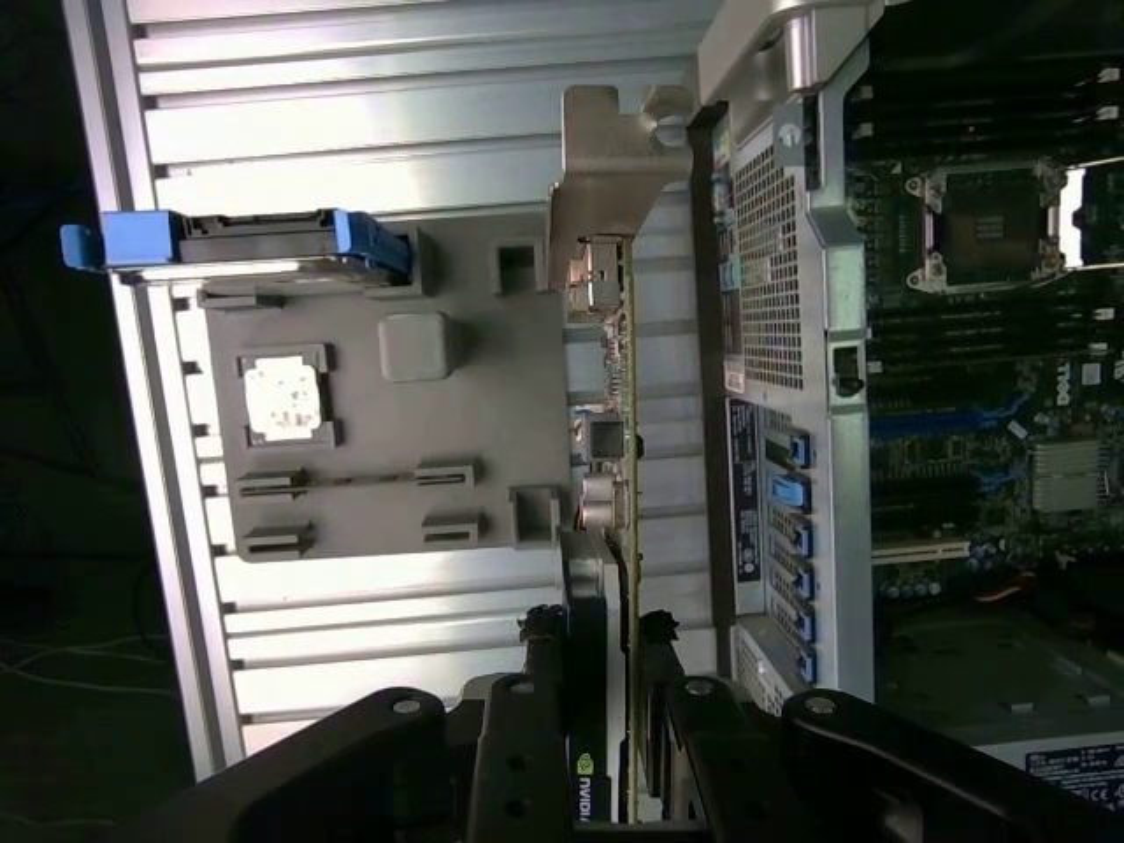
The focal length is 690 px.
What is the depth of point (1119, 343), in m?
0.43
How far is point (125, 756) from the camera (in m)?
1.39
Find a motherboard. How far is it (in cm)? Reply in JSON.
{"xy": [986, 176], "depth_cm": 40.8}
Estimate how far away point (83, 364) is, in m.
1.26
